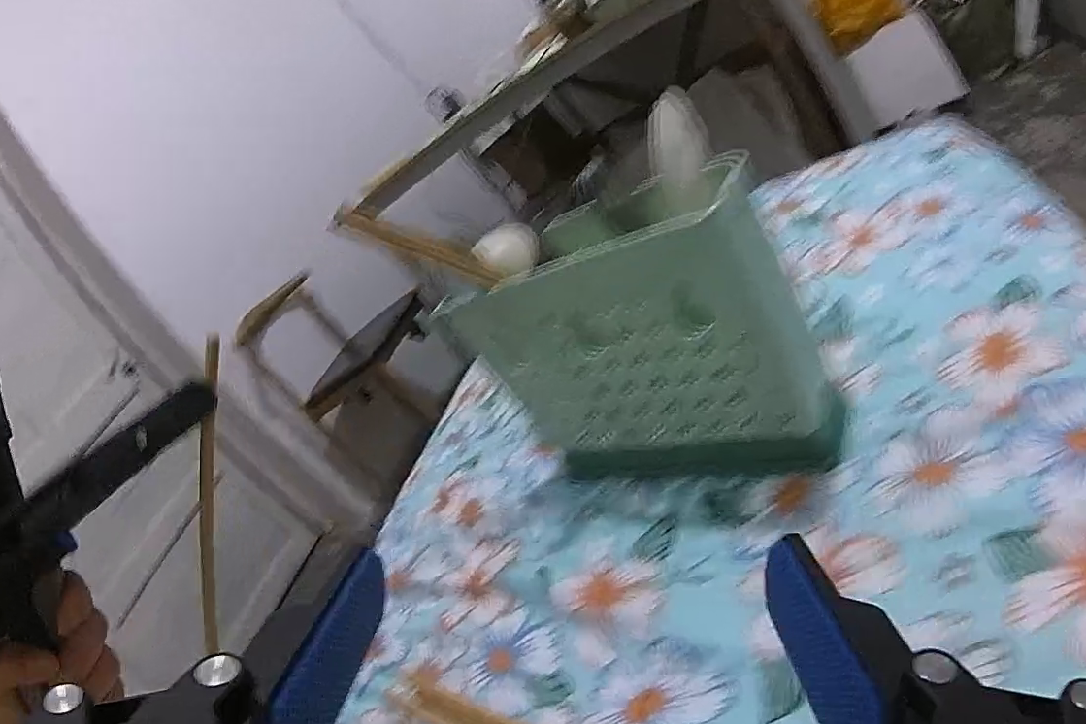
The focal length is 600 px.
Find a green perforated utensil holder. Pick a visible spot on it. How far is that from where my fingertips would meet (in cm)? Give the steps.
Where the fingertips would meet: at (574, 562), depth: about 12.9 cm
Green perforated utensil holder: at (660, 348), depth: about 26.9 cm
Forward = object depth - fingertip depth = 26.9 - 12.9 = 14.0 cm
Right of the fingertips: about 4.0 cm
Down from the fingertips: about -5.9 cm
Straight-line distance = sqrt(forward^2 + right^2 + down^2) = sqrt(14.0^2 + 4.0^2 + (-5.9)^2) = 15.7 cm
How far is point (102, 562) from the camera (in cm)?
131.1
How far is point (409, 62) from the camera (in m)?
2.370
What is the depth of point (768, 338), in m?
0.236
